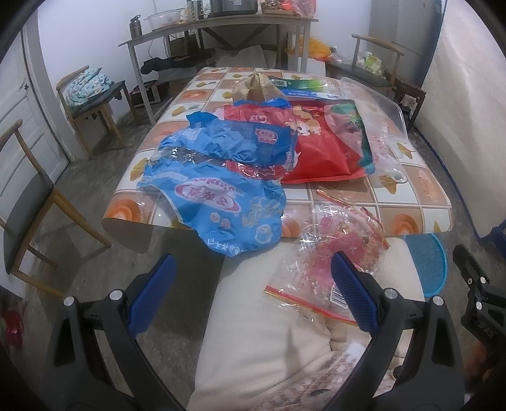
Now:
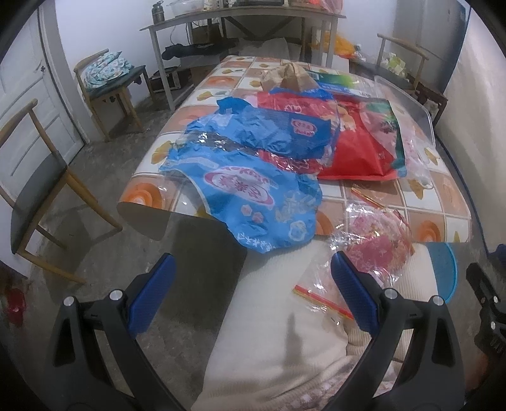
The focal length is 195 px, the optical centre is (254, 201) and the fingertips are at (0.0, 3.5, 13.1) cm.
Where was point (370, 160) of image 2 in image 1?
[336, 161]
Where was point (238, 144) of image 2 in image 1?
[206, 156]
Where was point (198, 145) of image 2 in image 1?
[170, 160]
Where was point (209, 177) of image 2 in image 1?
[180, 189]
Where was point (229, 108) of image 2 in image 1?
[198, 122]
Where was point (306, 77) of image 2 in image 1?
[270, 86]
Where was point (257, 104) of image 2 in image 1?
[224, 117]
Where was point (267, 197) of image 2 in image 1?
[233, 204]
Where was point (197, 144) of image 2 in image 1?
[169, 159]
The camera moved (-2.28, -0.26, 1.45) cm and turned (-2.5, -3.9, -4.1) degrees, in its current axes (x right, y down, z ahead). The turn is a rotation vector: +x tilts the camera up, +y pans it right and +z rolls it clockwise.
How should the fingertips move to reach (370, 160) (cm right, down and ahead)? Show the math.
Match in image 1: (336, 161)
Lens distortion: too large to triangulate
Depth ≈ 22.8 cm
Right of the camera ≈ 15.9 cm
Down from the camera ≈ -5.5 cm
Offset = (right, down, depth) − fingertips = (15.9, -5.5, 22.8) − (0.0, 3.5, 13.1) = (15.9, -9.0, 9.7) cm
Between the fingers? no
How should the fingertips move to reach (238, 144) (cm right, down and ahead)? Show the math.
Match in image 1: (206, 156)
Lens distortion: too large to triangulate
Depth ≈ 24.6 cm
Right of the camera ≈ -2.1 cm
Down from the camera ≈ -7.4 cm
Offset = (right, down, depth) − fingertips = (-2.1, -7.4, 24.6) − (0.0, 3.5, 13.1) = (-2.1, -10.9, 11.5) cm
Between the fingers? no
